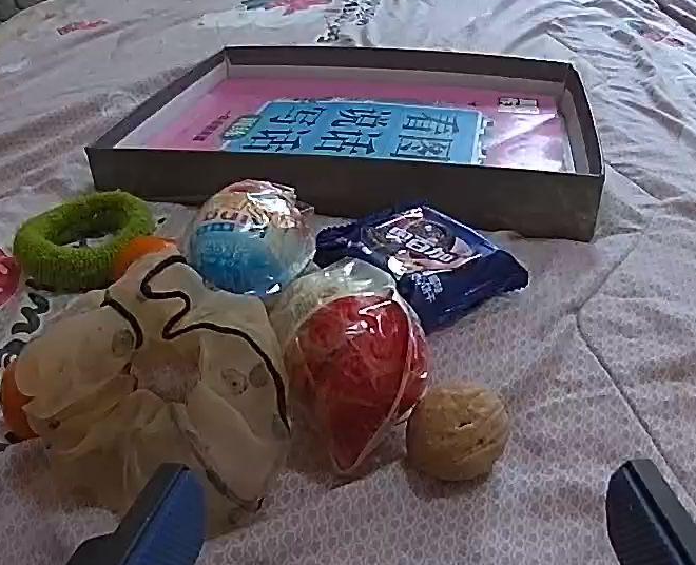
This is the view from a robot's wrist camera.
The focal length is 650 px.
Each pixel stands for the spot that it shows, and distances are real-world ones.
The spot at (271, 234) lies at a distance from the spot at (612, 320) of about 14.7 cm.
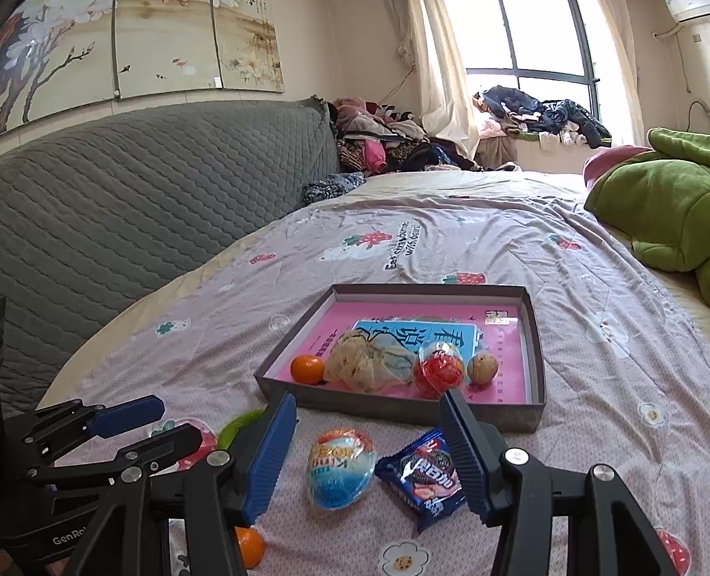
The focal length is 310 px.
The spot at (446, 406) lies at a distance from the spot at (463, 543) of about 14.8 cm.
